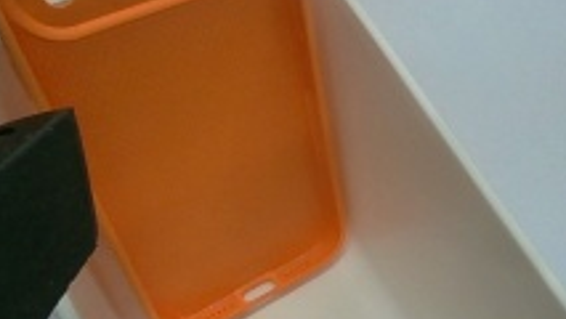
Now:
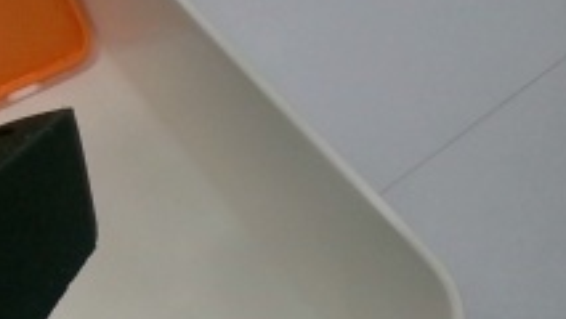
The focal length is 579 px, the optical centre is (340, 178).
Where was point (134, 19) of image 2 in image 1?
[466, 292]
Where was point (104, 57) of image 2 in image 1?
[354, 248]
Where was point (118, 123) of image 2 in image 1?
out of view
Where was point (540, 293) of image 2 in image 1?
out of view
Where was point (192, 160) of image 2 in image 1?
out of view
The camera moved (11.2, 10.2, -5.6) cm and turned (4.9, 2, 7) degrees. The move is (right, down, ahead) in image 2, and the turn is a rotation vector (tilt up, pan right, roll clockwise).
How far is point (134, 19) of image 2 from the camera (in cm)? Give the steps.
Match in image 1: (466, 292)
Lens distortion: small
Without the rotation = (466, 292) rotated by (-4.9, -2, -7) degrees = (463, 328)
Shift in x = 463 − 134 = 329 px
Pixels from centre = 463 − 340 = 123 px
Depth = (focal length × move right − pixels from centre × move ahead) ÷ shift = (579 × 11.2 − 123 × (-5.6)) ÷ 329 = (6484.8 − (-688.8)) ÷ 329 = 7173.6 ÷ 329 = 21.8 cm
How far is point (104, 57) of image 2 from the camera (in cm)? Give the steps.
Match in image 1: (354, 248)
Lens distortion: small
Without the rotation = (354, 248) rotated by (-4.9, -2, -7) degrees = (345, 298)
Shift in x = 345 − 104 = 241 px
Pixels from centre = 345 − 340 = 5 px
Depth = (focal length × move right − pixels from centre × move ahead) ÷ shift = (579 × 11.2 − 5 × (-5.6)) ÷ 241 = (6484.8 − (-28)) ÷ 241 = 6512.8 ÷ 241 = 27.0 cm
